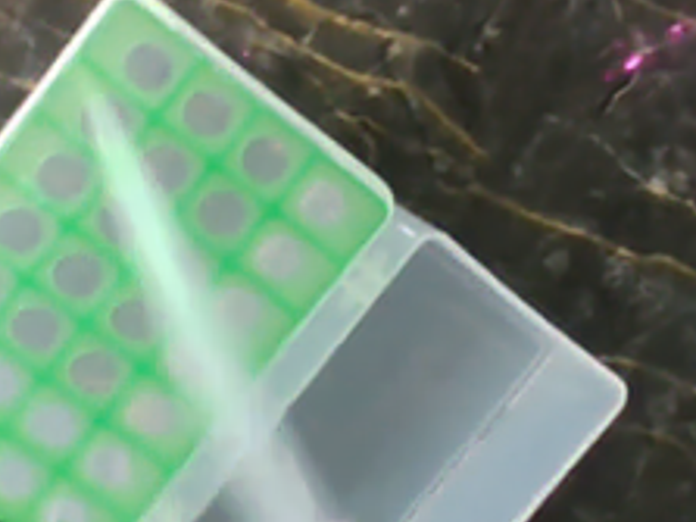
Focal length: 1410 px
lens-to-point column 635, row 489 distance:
19.7 inches
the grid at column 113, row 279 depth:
13.4 inches
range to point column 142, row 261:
13.4 inches
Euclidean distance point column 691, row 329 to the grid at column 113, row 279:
9.3 inches
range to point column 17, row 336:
13.4 inches
